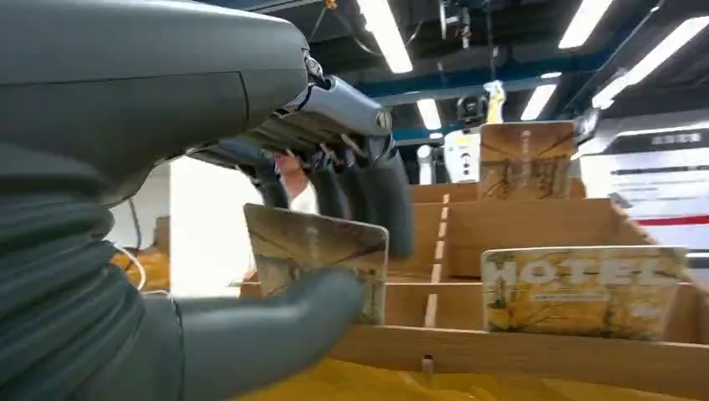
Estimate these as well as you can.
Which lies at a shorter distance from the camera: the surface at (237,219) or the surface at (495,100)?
The surface at (237,219).
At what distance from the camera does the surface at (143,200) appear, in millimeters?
Approx. 791 mm.
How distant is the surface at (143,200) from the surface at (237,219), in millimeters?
Approx. 269 mm.
